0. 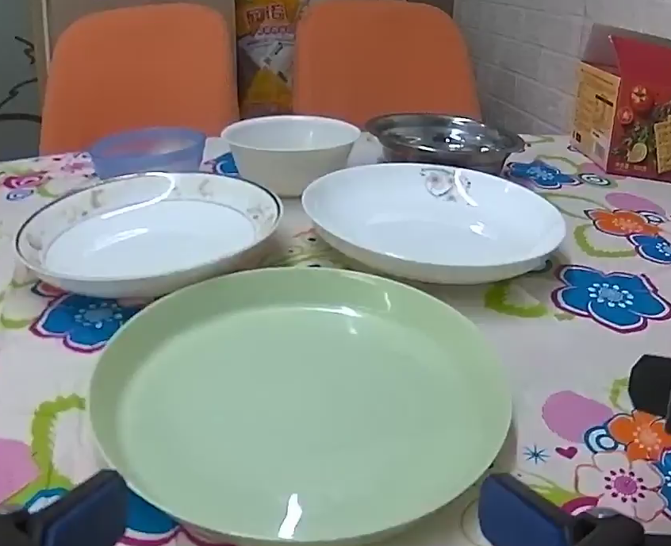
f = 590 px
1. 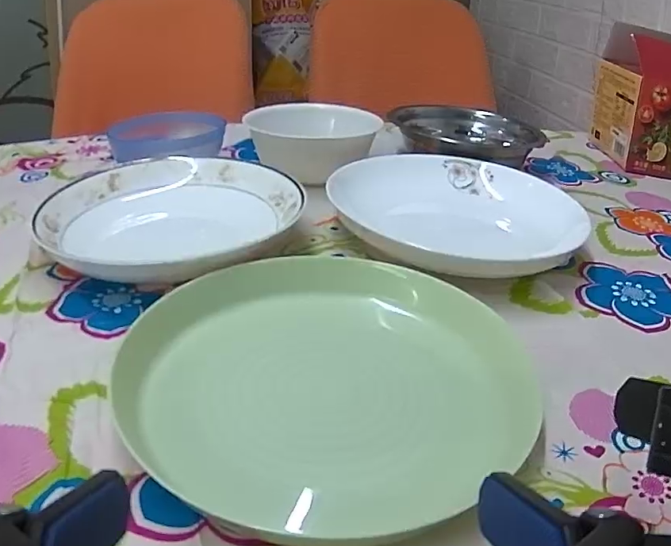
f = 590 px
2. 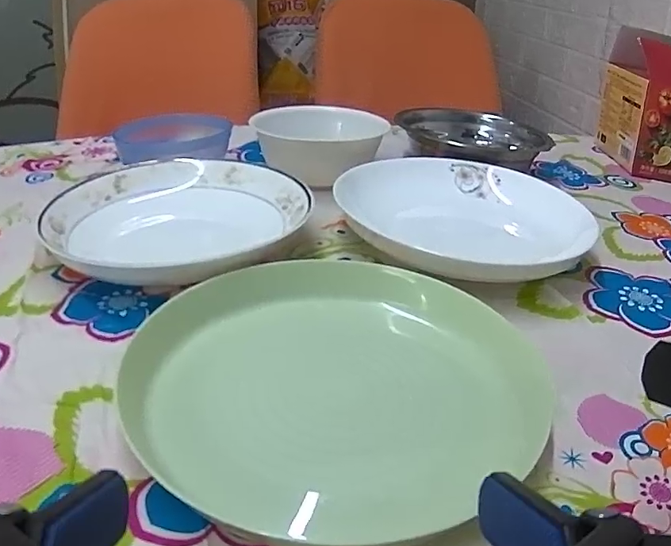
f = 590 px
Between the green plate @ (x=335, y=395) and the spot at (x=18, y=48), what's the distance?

About 60.6 inches.

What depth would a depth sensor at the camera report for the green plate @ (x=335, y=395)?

About 10.0 inches.

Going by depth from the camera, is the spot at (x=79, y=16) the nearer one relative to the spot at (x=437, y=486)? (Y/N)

N.

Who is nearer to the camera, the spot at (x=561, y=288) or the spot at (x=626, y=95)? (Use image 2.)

The spot at (x=561, y=288).

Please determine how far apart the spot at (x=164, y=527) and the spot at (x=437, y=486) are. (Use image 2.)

About 4.0 inches.

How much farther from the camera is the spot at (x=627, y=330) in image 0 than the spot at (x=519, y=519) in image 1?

8.1 inches.

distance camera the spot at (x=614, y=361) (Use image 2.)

About 11.3 inches.

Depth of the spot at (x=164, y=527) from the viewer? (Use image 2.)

About 7.3 inches.

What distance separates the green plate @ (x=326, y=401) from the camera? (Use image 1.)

About 9.8 inches.

